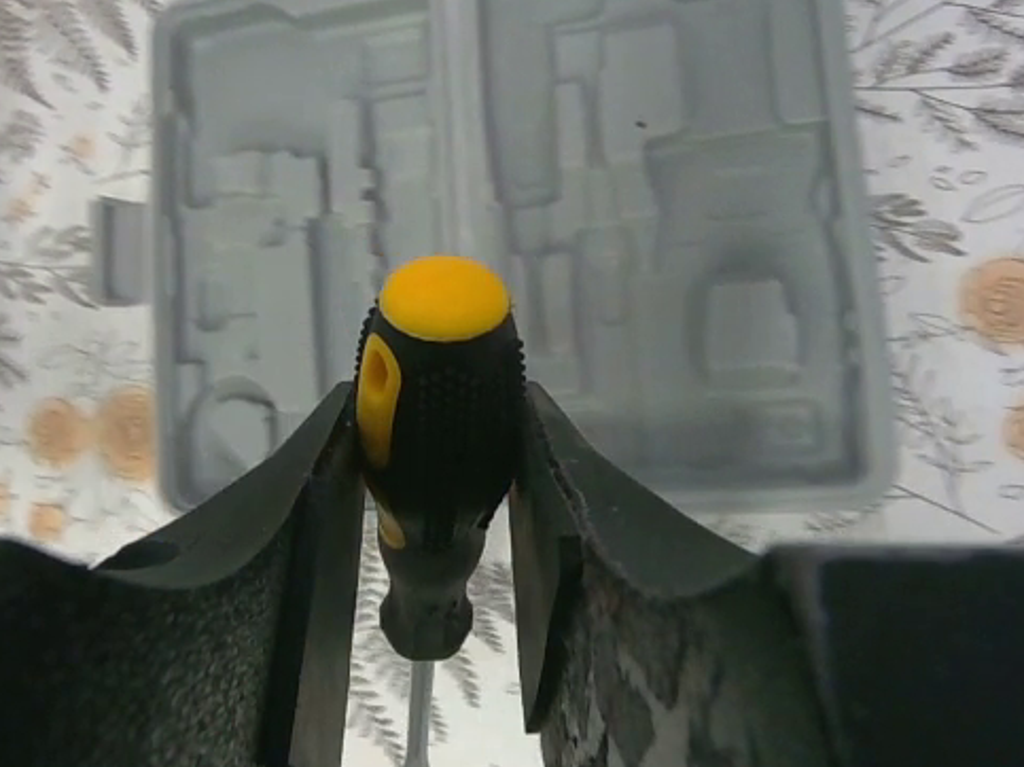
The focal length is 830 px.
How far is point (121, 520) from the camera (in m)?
0.337
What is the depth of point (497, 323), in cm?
12.0
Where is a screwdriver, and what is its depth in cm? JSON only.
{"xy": [442, 405], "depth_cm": 12.0}
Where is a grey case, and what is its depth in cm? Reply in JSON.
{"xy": [611, 119], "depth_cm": 28.9}
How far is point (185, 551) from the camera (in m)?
0.074
